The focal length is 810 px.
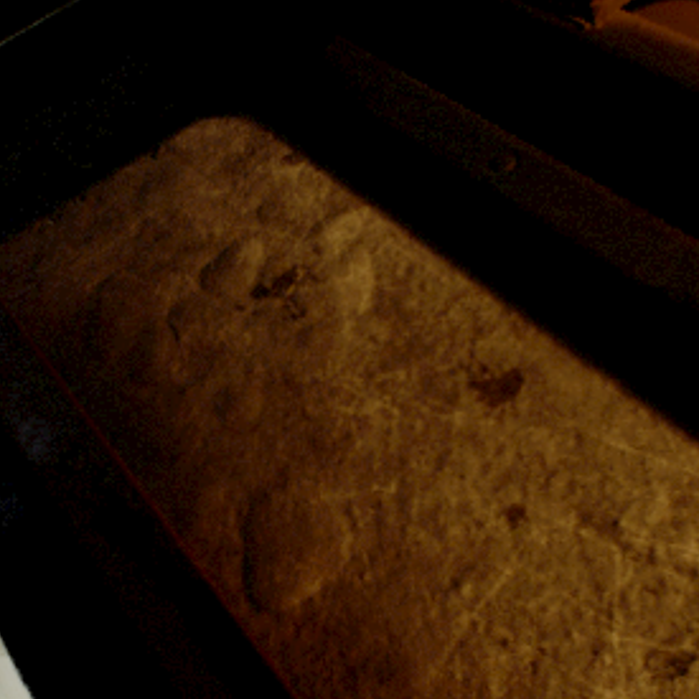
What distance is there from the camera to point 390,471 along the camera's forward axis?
0.69 metres

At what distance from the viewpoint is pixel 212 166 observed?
39.3 inches

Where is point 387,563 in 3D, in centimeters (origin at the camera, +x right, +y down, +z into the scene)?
(3, 17, 64)

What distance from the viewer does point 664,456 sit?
67 cm

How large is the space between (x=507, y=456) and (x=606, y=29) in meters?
0.48

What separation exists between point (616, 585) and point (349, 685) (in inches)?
8.3

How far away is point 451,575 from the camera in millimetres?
626

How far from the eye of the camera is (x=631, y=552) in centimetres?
62

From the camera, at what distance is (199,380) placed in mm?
788

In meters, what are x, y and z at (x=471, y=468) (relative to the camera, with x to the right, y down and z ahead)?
(0.10, 0.11, 0.69)

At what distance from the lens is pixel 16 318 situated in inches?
31.3

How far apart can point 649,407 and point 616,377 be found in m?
0.04

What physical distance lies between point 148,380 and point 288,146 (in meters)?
0.36

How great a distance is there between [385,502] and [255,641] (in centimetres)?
18

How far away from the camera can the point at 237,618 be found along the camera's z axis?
560 mm

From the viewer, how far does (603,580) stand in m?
0.61

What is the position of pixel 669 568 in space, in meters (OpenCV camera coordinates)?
(0.23, 0.17, 0.61)

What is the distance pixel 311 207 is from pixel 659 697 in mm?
599
